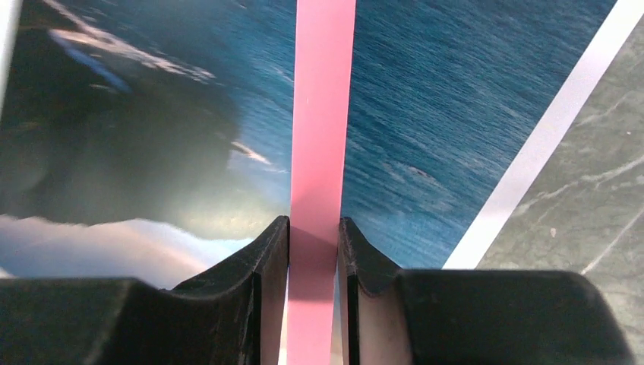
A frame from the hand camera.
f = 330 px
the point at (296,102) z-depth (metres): 0.12
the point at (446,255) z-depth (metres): 0.20
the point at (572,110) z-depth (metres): 0.17
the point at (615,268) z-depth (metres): 0.20
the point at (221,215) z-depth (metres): 0.19
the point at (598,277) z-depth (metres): 0.20
